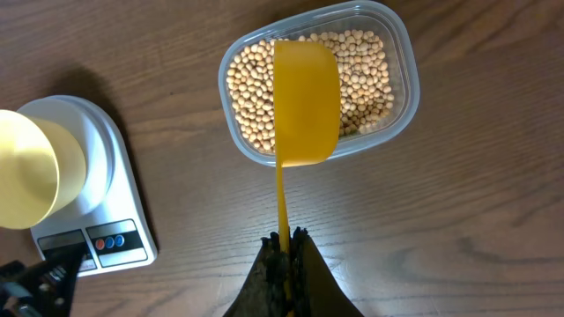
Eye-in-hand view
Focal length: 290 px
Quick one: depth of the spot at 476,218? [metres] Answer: It's 0.293 metres away.
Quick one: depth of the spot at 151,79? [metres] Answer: It's 0.334 metres away.
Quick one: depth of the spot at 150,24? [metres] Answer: It's 0.329 metres away.
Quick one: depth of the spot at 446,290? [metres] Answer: It's 0.304 metres away.
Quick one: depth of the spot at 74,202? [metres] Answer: It's 0.324 metres away.
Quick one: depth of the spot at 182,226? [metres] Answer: It's 0.346 metres away.
